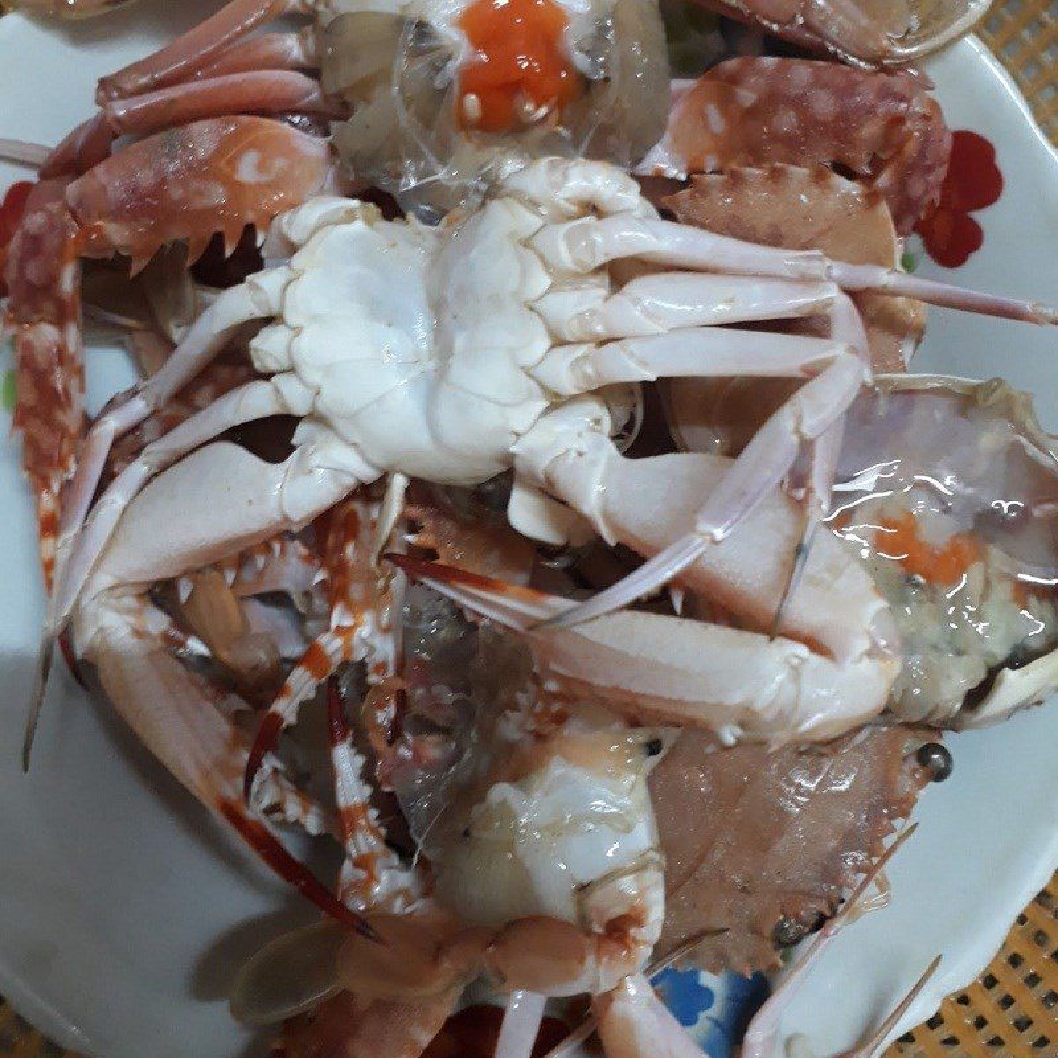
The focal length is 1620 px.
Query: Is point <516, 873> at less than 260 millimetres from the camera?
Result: Nope
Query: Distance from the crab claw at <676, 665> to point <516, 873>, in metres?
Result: 0.088 metres
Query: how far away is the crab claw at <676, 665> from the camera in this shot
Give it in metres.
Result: 0.350 metres
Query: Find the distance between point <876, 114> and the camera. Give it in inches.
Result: 17.0 inches
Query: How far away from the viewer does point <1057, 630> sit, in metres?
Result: 0.422 metres
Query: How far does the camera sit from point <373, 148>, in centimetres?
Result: 42.6 centimetres
